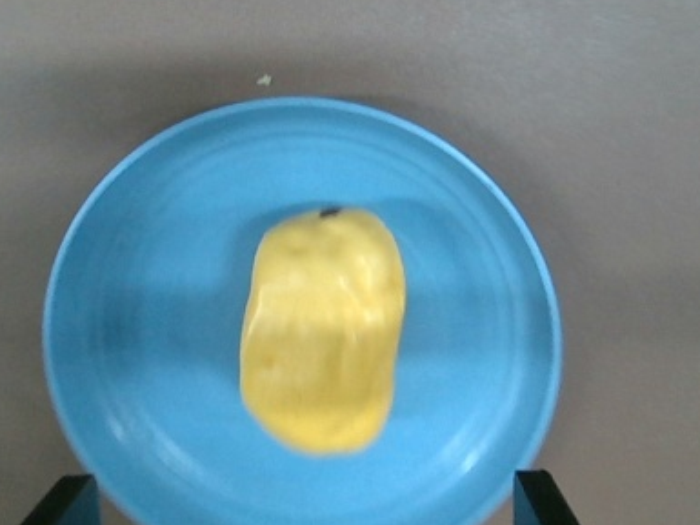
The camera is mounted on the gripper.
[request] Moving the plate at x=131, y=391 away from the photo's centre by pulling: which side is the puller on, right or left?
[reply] left
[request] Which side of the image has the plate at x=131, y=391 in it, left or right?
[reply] left
